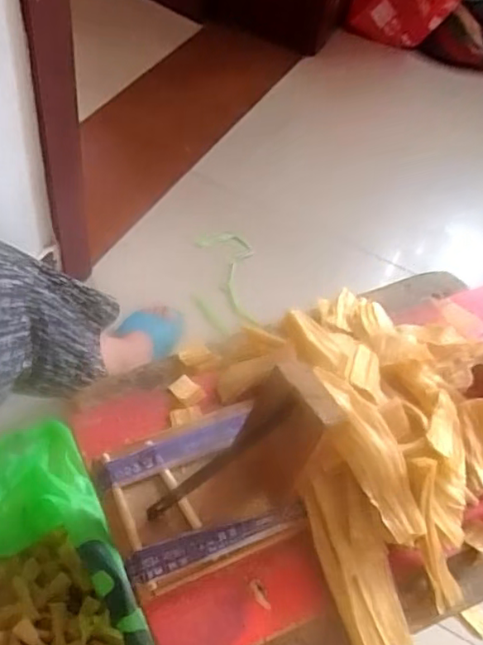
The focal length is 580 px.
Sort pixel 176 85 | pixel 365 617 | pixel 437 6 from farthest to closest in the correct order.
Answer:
pixel 437 6
pixel 176 85
pixel 365 617

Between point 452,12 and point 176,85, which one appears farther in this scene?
point 452,12

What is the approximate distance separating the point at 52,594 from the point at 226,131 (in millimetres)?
1092

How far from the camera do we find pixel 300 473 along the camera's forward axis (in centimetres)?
29.5

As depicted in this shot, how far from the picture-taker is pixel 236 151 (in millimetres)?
1314

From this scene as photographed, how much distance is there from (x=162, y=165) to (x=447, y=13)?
0.87m

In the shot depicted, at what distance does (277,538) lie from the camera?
0.31 meters

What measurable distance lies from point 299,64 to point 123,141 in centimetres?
60.9

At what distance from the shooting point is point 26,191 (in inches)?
30.77

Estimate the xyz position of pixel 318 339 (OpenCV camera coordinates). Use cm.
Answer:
(4.6, 1.3, 36.8)

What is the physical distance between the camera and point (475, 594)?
0.34 metres

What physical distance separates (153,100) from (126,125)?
12.8 cm

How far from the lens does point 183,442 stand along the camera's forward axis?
0.33 m

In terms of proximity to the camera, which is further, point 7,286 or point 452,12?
point 452,12

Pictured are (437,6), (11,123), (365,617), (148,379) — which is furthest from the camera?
(437,6)

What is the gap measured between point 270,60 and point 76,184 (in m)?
0.75

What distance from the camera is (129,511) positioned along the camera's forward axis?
29.8 centimetres

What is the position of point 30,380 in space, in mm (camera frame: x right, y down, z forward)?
(-221, 61, 581)

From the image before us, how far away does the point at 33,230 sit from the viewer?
0.82 m

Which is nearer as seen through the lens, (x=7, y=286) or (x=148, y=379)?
(x=148, y=379)

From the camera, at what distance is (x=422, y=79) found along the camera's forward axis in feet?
5.35

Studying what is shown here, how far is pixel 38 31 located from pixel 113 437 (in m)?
0.56

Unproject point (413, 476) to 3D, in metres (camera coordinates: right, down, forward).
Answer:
(0.091, 0.083, 0.312)
